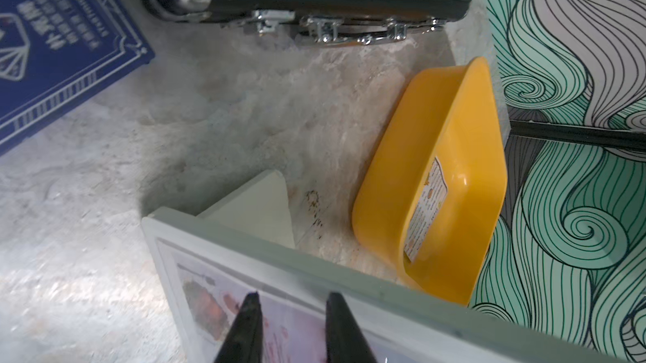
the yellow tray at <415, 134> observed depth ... 0.28 meters
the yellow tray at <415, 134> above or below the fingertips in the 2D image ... above
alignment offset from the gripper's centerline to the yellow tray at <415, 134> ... right 0.13 meters and down 0.03 meters
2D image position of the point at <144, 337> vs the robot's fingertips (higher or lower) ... lower
